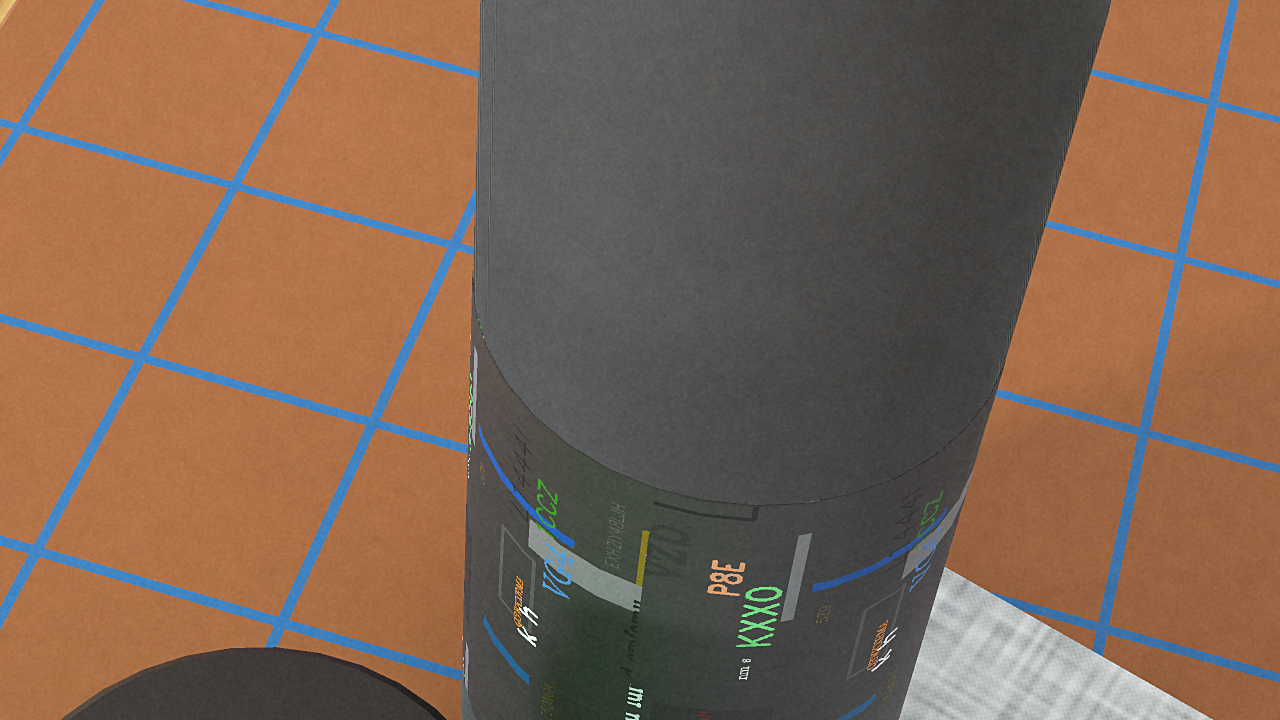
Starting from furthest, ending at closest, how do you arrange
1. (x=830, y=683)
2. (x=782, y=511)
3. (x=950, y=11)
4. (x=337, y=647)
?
(x=337, y=647), (x=830, y=683), (x=782, y=511), (x=950, y=11)

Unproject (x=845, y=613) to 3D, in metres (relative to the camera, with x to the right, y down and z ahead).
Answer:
(0.034, 0.042, 0.414)

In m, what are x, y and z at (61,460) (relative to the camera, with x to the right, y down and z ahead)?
(-0.130, 0.023, 0.566)

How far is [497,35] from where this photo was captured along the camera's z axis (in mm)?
343

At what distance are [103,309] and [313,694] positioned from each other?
0.241m

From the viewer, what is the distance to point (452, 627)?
21.50 inches

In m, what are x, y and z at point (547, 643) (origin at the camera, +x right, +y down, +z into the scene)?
(-0.016, 0.049, 0.433)

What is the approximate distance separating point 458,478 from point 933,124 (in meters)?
0.267

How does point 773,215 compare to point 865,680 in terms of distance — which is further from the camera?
point 865,680

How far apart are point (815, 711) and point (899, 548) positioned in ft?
0.148

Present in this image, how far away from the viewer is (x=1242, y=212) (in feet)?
2.095

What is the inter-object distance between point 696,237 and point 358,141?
30.9 cm

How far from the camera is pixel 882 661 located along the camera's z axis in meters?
0.440

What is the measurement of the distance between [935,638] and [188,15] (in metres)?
0.259

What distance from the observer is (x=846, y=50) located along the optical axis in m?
0.315

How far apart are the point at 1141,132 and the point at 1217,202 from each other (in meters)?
0.029

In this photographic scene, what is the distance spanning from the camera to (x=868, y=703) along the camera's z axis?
450 mm

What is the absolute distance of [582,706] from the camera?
0.440 metres

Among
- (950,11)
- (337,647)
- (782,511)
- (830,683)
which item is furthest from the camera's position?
(337,647)

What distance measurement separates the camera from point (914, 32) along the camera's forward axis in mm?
316

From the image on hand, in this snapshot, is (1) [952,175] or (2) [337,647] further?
(2) [337,647]

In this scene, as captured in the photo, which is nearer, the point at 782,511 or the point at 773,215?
the point at 773,215

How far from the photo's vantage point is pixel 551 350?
1.225 feet
